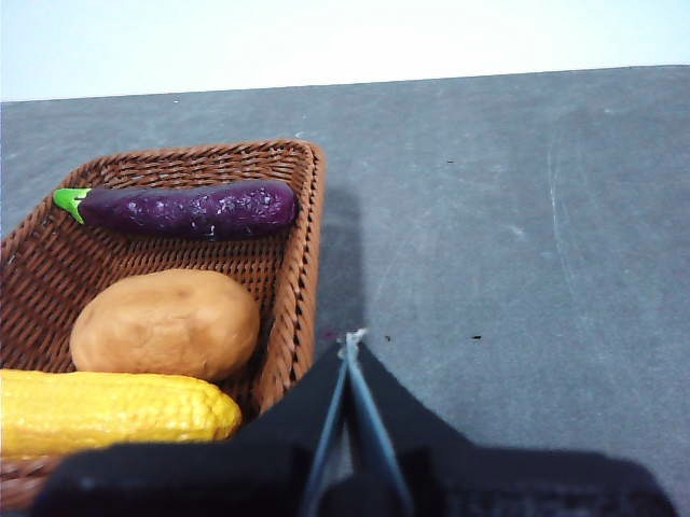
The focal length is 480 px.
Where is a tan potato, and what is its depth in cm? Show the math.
Pixel: (183, 322)
Endpoints: (78, 315), (258, 329)
Apparent size = sqrt((258 - 78)**2 + (329 - 315)**2) = 181 px
Real size ~ 8.6 cm
Depth = focal length * real size / apparent size = 480 * 8.6 / 181 = 22.8 cm
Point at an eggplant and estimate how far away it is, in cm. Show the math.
Pixel: (245, 209)
Endpoints: (74, 217), (296, 207)
Apparent size = sqrt((296 - 74)**2 + (217 - 207)**2) = 222 px
Real size ~ 14.8 cm
Depth = focal length * real size / apparent size = 480 * 14.8 / 222 = 32.0 cm
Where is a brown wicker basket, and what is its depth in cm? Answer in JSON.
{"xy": [58, 263], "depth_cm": 31.1}
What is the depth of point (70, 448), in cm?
19.7
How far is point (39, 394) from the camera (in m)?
0.20
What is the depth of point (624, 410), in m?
0.24
